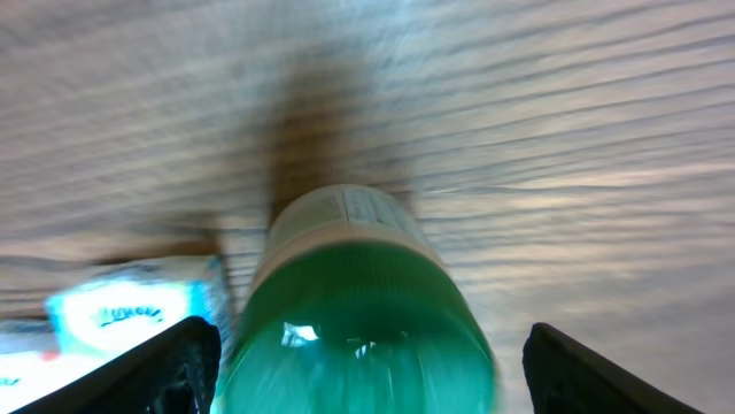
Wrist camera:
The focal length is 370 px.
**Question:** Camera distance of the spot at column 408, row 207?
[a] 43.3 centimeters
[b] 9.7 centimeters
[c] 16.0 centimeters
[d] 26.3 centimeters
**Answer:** [c]

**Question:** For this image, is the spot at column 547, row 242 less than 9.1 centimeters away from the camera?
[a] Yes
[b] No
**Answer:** [b]

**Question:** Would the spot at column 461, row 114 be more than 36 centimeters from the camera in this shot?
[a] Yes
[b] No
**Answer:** [b]

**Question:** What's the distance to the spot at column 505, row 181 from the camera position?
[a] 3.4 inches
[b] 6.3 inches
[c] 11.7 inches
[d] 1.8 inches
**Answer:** [b]

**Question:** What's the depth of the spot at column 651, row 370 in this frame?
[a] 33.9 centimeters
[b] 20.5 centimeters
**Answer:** [b]

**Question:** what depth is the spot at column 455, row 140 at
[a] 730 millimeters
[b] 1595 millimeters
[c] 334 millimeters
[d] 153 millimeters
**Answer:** [d]

